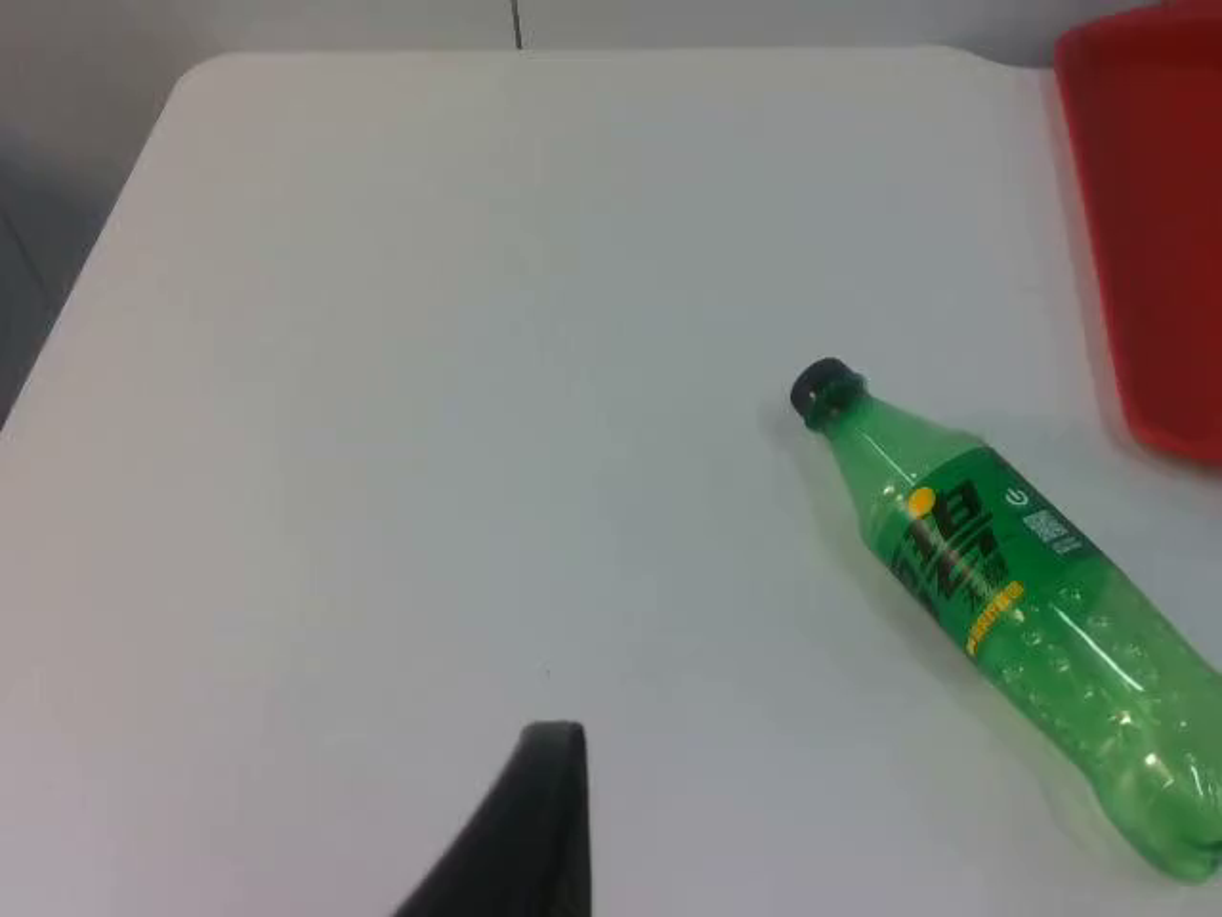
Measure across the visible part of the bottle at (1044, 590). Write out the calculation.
Physical size ~ 5.8 cm
Endpoints: (970, 656), (1095, 546)
Size in the image = sqrt((1095 - 970)**2 + (656 - 546)**2) = 167 px
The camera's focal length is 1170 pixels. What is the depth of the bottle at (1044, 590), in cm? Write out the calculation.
Distance = focal length * physical size / size in the image = 1170 * 5.8 / 167 = 40.6 cm
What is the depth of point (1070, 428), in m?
0.525
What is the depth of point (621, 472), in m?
0.516
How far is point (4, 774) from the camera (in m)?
0.431
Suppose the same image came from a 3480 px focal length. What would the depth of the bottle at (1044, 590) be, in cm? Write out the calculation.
Distance = focal length * physical size / size in the image = 3480 * 5.8 / 167 = 120.9 cm
